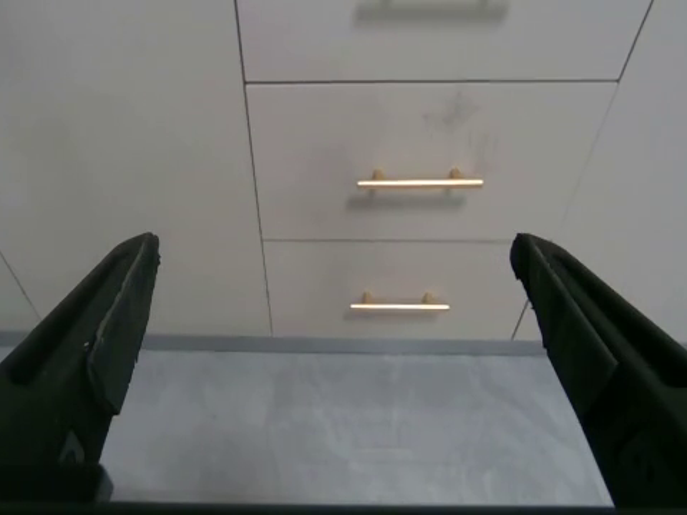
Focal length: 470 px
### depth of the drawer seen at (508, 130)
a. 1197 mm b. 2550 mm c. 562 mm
c

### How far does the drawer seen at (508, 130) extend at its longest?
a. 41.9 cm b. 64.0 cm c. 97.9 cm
a

